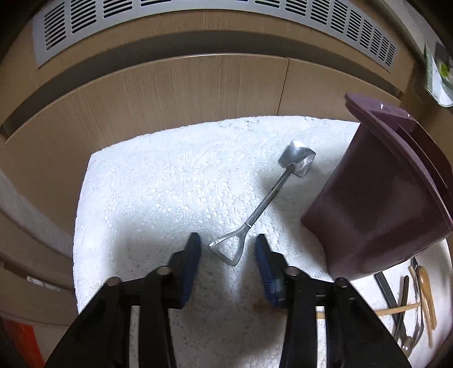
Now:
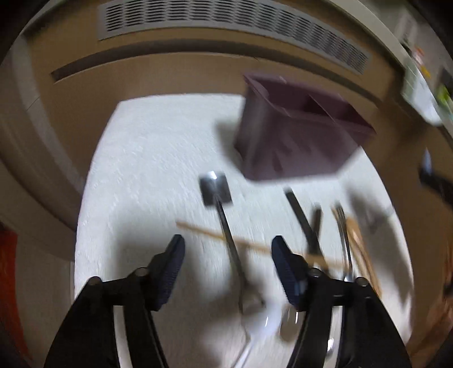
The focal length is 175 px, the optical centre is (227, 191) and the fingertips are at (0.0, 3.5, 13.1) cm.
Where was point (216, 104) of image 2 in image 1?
[245, 138]
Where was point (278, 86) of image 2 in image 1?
[390, 125]
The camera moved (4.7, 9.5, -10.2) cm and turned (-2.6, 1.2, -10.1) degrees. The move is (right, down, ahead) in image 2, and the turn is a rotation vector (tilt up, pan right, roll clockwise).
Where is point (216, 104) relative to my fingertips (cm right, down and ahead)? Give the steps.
Match in image 1: (245, 138)
Lens distortion: small
Without the rotation = (245, 138) rotated by (2.6, -1.2, 10.1) degrees = (251, 133)
Shift in x = 251 - 216 = 35 px
Pixels from centre = 251 - 227 = 24 px
Depth = (focal length · move right - pixels from centre · move ahead) / shift = (175 · 4.7 - 24 · (-10.2)) / 35 = (822.5 - (-244.8)) / 35 = 1067.3 / 35 = 30.5 cm
Right of the camera ≈ -2.0 cm
Down from the camera ≈ -16.7 cm
Offset = (right, down, depth) - fingertips = (-2.0, -16.7, 30.5) - (0.0, 3.5, 13.1) = (-2.0, -20.2, 17.4) cm
Between the fingers? no
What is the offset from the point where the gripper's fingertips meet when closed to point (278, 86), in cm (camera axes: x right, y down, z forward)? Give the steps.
Match in image 1: (390, 125)
Lens distortion: too large to triangulate
Estimated depth ≈ 17.4 cm
Right of the camera ≈ 6.1 cm
Down from the camera ≈ -12.4 cm
Offset = (right, down, depth) - fingertips = (6.1, -12.4, 17.4) - (0.0, 3.5, 13.1) = (6.1, -15.9, 4.3) cm
Between the fingers? no
